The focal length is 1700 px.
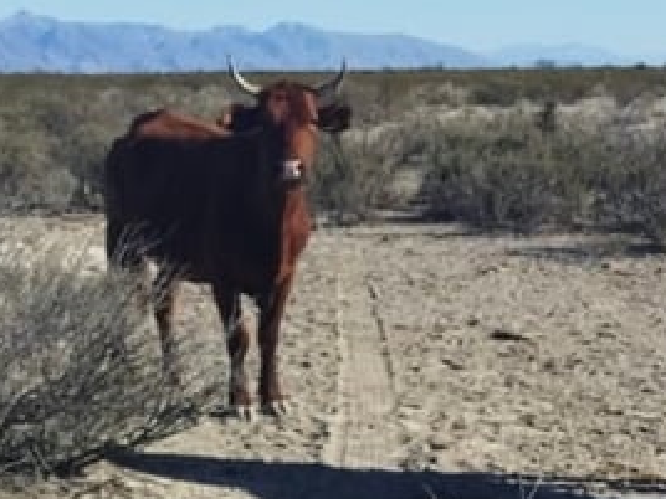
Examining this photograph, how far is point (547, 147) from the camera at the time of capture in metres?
22.2

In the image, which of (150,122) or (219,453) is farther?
(150,122)

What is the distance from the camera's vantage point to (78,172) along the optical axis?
23.3 meters

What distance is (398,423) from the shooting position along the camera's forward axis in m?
9.44

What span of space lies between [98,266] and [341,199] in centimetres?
1142

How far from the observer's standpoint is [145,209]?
10184 millimetres

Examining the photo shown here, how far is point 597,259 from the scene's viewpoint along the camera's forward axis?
16.5 m

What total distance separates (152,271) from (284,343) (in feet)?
8.46

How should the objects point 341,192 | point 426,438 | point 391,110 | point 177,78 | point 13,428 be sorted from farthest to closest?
point 177,78
point 391,110
point 341,192
point 426,438
point 13,428

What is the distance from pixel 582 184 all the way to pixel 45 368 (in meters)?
12.6

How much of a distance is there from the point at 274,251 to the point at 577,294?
5.50 meters

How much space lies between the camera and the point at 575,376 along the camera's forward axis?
10.9 meters

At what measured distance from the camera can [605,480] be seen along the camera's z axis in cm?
824

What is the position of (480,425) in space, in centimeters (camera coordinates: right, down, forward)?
(81, 97, 939)

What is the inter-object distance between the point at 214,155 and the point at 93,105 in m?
25.2

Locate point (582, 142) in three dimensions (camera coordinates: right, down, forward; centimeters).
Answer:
(334, -143, 2286)

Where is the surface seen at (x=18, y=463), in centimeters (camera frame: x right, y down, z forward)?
(-141, 96, 761)

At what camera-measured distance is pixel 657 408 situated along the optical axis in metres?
9.92

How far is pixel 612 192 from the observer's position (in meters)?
19.2

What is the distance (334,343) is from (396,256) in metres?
5.15

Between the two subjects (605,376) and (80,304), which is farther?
(605,376)

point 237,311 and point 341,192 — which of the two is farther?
point 341,192

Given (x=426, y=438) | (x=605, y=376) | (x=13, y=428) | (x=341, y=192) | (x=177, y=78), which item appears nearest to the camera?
(x=13, y=428)
